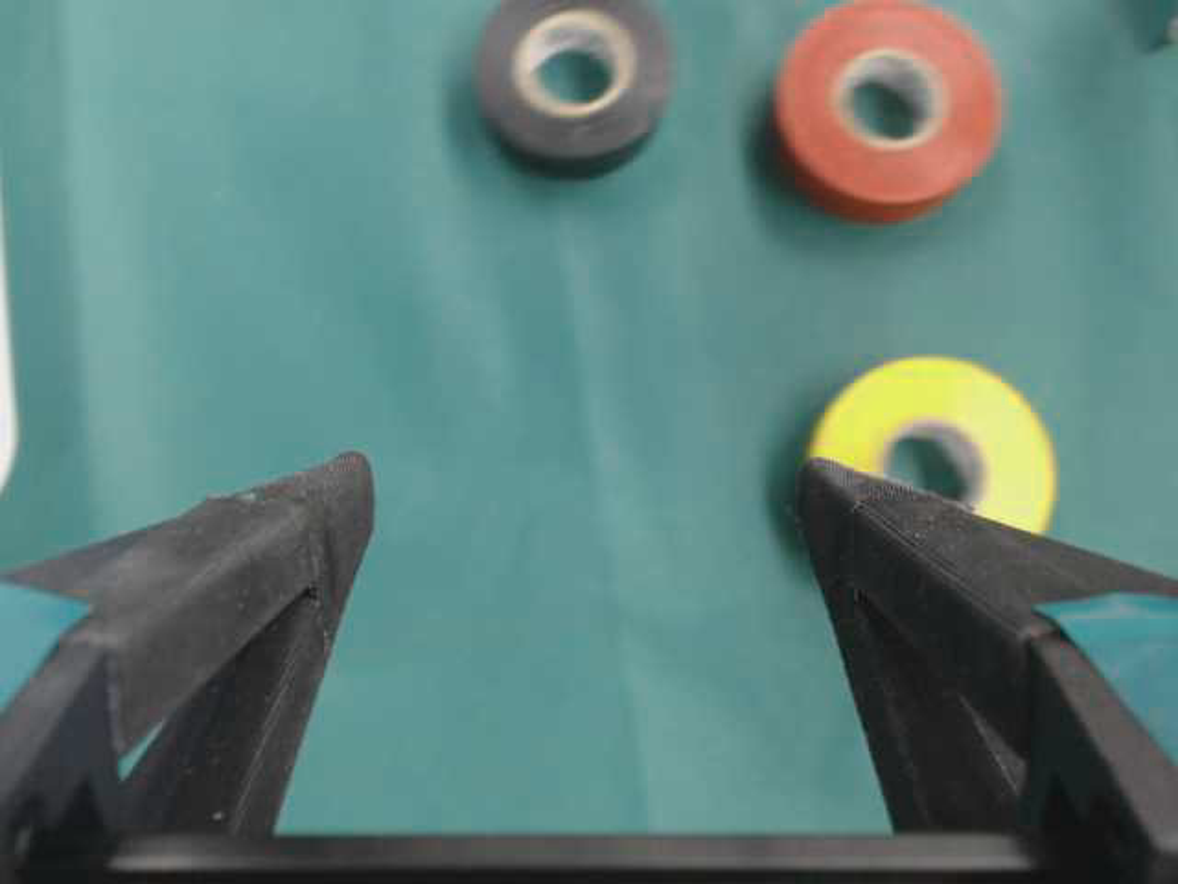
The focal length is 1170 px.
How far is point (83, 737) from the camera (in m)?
0.090
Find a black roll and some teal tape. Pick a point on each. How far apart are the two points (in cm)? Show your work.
Black roll: at (562, 137), depth: about 38.8 cm
Teal tape: at (1127, 634), depth: about 9.6 cm
Gap in the image plane: about 12.4 cm
Depth gap = 38.8 - 9.6 = 29.2 cm
Distance = sqrt(gap in the image plane^2 + depth gap^2) = sqrt(12.4^2 + 29.2^2) = 31.7 cm
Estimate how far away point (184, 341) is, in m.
0.386
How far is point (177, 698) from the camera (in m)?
0.105
